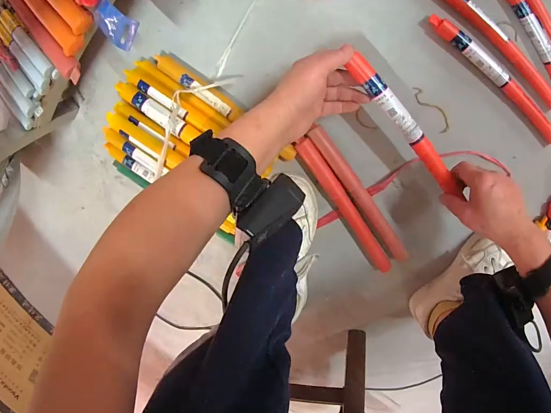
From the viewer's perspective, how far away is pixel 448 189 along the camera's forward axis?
349mm

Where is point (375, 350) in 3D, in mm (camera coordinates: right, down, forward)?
(186, 279, 574)

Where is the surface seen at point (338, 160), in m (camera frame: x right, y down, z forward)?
(0.078, -0.058, 0.407)

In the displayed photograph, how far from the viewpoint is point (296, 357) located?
66.4 centimetres

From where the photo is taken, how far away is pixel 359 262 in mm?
506

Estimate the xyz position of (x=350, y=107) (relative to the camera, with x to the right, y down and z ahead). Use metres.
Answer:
(0.079, -0.109, 0.342)

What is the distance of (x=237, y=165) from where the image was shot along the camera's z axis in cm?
25.2

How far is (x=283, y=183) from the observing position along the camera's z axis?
282 mm

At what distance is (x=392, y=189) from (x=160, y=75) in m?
0.347

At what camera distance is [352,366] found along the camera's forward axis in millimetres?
512

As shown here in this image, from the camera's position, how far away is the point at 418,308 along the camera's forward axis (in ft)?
1.542

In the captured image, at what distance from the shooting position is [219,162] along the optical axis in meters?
0.246

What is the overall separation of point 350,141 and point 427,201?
0.449ft

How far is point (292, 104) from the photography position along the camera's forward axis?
0.275 m
